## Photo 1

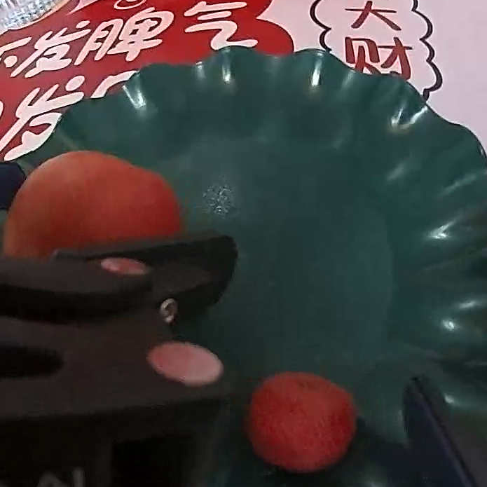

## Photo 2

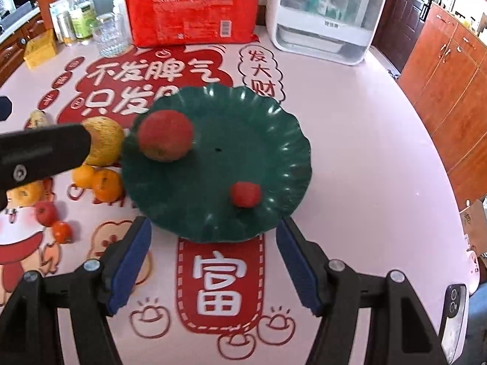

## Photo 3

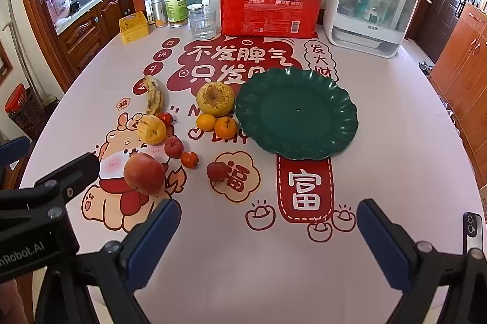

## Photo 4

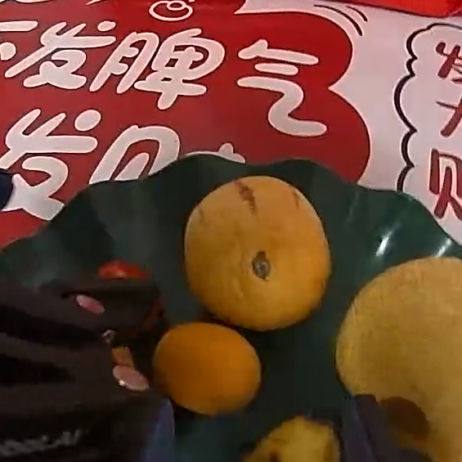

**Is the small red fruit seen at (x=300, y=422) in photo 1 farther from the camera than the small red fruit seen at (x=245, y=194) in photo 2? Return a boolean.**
False

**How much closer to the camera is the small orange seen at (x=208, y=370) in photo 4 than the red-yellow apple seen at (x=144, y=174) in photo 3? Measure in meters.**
0.118

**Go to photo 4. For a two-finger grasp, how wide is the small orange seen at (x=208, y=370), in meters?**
0.036

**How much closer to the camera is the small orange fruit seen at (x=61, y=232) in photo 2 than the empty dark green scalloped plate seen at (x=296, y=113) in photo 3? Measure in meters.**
0.210

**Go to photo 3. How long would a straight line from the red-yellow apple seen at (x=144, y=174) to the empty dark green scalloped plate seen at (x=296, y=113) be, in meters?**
0.293

